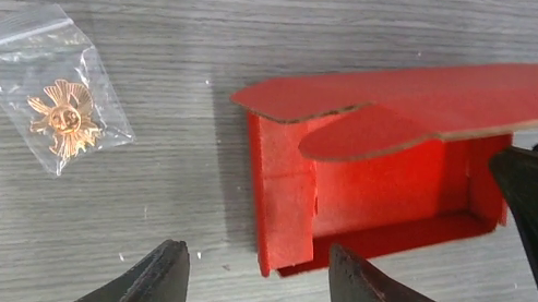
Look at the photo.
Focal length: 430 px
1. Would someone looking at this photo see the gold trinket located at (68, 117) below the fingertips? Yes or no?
no
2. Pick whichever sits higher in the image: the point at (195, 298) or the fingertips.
the fingertips
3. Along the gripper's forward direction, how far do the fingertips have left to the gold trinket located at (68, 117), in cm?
around 5.4 cm
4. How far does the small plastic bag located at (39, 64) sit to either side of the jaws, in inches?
left 3.3 in
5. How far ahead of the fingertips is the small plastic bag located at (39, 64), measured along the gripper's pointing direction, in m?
around 0.064 m
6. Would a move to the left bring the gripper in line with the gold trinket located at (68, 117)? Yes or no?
yes
